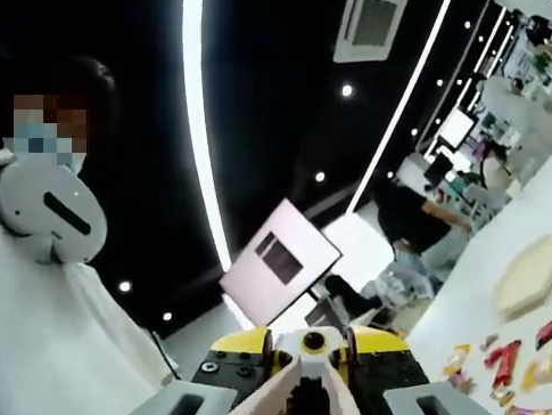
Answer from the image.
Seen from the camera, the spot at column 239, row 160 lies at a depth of 2.6 m.
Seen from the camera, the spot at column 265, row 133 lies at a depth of 2.6 m.
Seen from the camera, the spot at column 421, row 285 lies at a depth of 1.8 m.
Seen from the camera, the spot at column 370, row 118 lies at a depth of 3.4 m.
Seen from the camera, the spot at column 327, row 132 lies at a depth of 3.1 m.
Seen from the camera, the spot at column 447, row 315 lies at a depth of 0.5 m.
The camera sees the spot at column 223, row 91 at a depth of 1.9 m.
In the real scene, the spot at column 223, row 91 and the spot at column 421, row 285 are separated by 2.5 m, point to point.
